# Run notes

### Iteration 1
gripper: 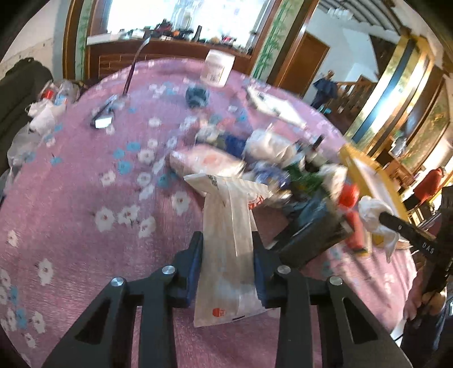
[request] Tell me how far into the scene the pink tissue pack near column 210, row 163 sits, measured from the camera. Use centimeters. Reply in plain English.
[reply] The pink tissue pack near column 210, row 163 lies at roughly 18 cm from the camera.
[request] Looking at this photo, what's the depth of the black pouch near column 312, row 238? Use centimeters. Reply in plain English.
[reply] The black pouch near column 312, row 238 appears at a camera distance of 15 cm.
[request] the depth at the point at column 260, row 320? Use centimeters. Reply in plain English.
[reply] The point at column 260, row 320 appears at a camera distance of 13 cm.

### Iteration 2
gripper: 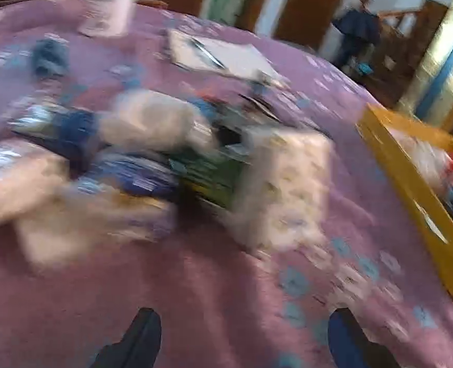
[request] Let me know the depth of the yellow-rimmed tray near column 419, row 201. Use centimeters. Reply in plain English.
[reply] Along the camera's viewing axis, the yellow-rimmed tray near column 419, row 201 is 29 cm out.

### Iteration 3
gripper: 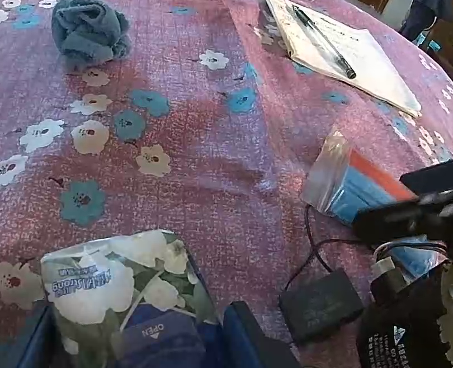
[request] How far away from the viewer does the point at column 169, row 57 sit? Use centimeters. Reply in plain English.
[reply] The point at column 169, row 57 lies at roughly 24 cm from the camera.
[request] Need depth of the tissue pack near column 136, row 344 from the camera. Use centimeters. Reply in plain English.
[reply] The distance from the camera to the tissue pack near column 136, row 344 is 9 cm.
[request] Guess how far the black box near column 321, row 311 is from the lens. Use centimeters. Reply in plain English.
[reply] In camera coordinates, the black box near column 321, row 311 has a depth of 14 cm.

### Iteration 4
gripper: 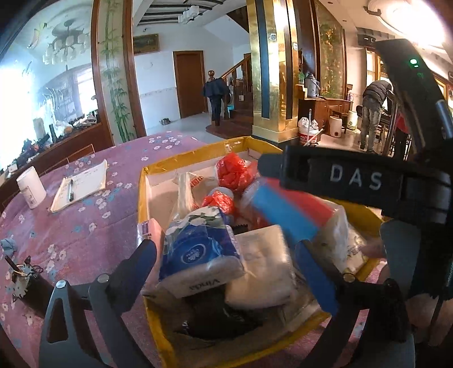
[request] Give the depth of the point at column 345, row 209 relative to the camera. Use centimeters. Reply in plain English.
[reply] The distance between the lens and the point at column 345, row 209 is 18 cm.
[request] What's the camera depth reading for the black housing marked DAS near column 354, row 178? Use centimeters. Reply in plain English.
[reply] The distance from the camera to the black housing marked DAS near column 354, row 178 comes out to 6 cm.
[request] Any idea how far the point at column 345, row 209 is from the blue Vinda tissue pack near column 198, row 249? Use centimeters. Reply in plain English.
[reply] Going straight from the point at column 345, row 209 to the blue Vinda tissue pack near column 198, row 249 covers 18 cm.
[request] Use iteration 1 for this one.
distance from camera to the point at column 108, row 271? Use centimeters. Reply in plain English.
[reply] The estimated depth of the point at column 108, row 271 from the camera is 11 cm.
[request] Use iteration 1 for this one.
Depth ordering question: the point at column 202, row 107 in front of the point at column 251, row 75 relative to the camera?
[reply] Yep
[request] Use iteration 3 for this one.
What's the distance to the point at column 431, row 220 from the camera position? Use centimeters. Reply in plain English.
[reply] Along the camera's viewing axis, the point at column 431, row 220 is 15 cm out.
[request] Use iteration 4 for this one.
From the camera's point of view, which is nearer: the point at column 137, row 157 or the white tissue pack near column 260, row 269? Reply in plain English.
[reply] Of the point at column 137, row 157 and the white tissue pack near column 260, row 269, the lower depth value goes to the white tissue pack near column 260, row 269.
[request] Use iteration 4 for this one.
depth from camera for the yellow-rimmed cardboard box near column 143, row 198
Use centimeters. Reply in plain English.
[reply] The distance from the camera to the yellow-rimmed cardboard box near column 143, row 198 comes out to 23 cm.
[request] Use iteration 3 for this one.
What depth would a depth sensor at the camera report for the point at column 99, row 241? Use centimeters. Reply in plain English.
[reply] The point at column 99, row 241 is at a depth of 11 cm.
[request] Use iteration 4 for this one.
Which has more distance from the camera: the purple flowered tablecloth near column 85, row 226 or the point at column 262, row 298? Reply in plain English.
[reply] Between the point at column 262, row 298 and the purple flowered tablecloth near column 85, row 226, the more distant from the lens is the purple flowered tablecloth near column 85, row 226.
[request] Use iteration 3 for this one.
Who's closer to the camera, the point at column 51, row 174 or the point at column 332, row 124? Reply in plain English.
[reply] The nearer to the camera, of the point at column 51, row 174 and the point at column 332, row 124, is the point at column 51, row 174.
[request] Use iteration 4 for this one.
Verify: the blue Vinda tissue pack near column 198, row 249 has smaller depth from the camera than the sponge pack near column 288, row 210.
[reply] Yep
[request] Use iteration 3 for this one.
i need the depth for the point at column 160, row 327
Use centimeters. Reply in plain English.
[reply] Seen from the camera, the point at column 160, row 327 lies at a depth of 10 cm.
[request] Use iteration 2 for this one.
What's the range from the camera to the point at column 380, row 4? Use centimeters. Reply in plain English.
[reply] The range from the camera to the point at column 380, row 4 is 442 cm.
